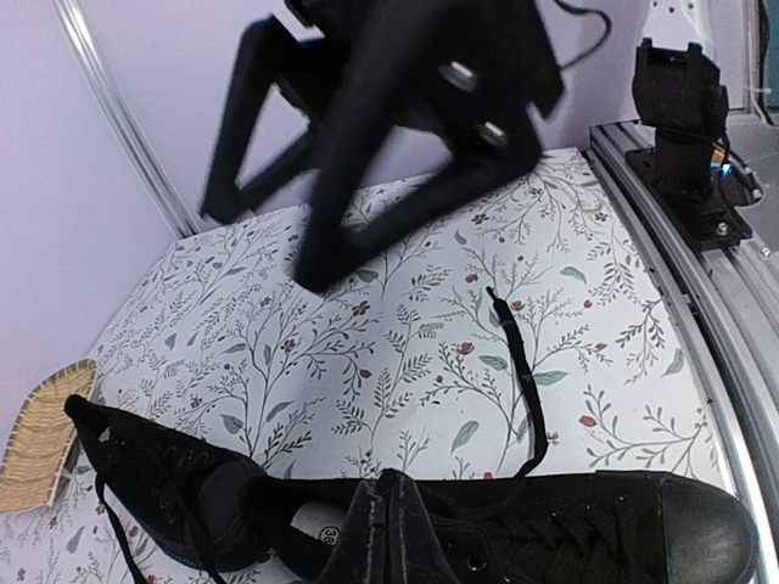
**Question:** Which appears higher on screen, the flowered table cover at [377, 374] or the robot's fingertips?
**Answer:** the flowered table cover at [377, 374]

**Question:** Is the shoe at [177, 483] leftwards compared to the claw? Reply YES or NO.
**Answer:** YES

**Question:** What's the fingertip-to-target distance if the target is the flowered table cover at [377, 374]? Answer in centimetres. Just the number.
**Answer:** 22.1

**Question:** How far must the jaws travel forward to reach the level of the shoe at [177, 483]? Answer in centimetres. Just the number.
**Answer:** 8.5

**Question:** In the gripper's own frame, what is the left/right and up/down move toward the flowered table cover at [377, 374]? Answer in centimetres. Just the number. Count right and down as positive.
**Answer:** [-0.7, +10.9]

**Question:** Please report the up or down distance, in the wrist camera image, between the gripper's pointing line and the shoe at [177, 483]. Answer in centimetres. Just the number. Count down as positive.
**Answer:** +12.5

